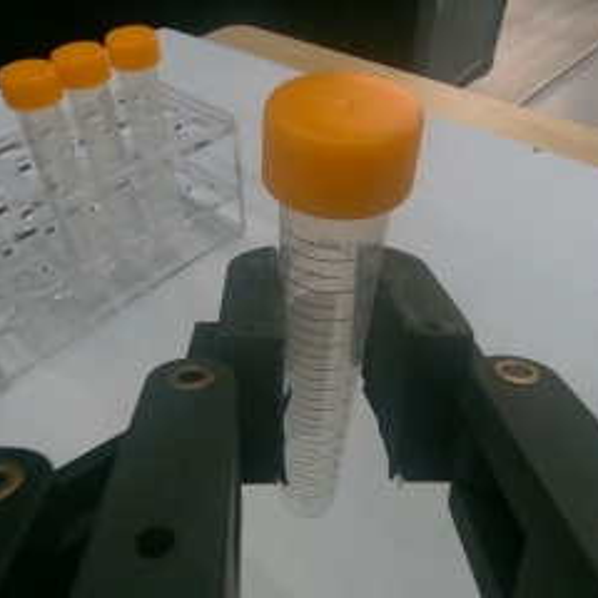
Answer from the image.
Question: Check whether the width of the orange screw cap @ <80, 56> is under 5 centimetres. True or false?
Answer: True.

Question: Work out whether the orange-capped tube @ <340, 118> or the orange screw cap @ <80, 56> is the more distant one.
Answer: The orange screw cap.

